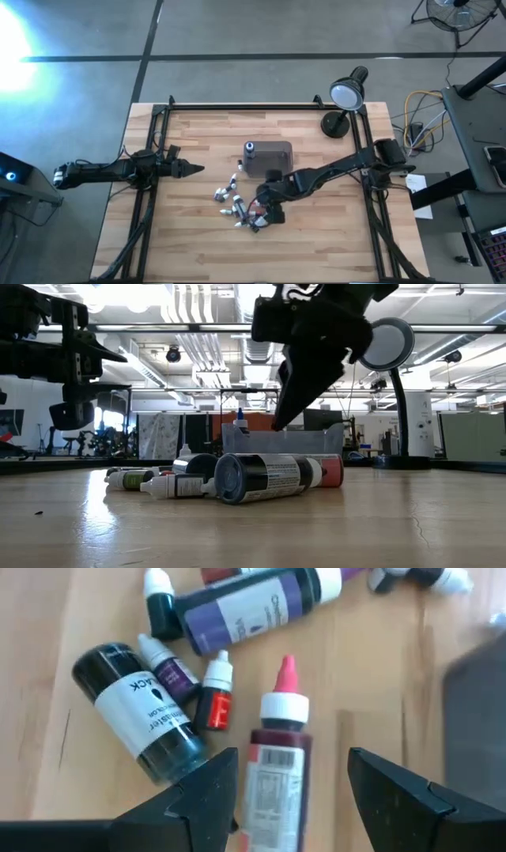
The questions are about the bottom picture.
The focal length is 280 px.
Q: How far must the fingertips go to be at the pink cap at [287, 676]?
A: about 6.6 cm
